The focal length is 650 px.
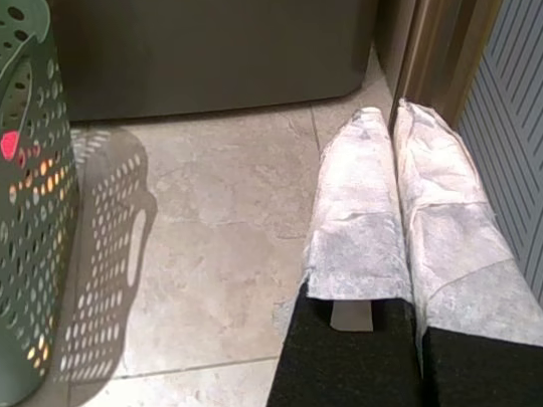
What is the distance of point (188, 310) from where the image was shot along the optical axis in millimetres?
815

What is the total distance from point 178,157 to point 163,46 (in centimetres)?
16.5

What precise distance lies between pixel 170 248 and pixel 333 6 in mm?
379

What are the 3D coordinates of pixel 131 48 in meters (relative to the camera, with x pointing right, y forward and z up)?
(-0.181, 0.850, 0.202)

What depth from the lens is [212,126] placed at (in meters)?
0.98

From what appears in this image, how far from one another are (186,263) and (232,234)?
2.79 inches

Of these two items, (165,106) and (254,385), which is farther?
(165,106)

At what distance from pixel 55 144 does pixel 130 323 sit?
0.760 ft

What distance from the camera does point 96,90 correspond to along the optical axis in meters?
0.91

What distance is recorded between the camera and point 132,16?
0.81 m

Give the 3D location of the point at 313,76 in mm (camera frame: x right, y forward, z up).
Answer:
(60, 932, 186)

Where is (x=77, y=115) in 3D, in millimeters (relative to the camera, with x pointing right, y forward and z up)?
(-273, 949, 129)

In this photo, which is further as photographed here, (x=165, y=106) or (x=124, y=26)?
(x=165, y=106)

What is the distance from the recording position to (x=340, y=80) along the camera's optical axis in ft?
3.12

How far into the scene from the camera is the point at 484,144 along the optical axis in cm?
47.4

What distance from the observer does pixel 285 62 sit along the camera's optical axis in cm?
90.1

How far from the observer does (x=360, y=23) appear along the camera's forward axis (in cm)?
87.5

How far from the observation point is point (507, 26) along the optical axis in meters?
0.41

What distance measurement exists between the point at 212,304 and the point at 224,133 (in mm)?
274

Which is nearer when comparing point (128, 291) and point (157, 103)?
point (128, 291)

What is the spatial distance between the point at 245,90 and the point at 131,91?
15.8 centimetres
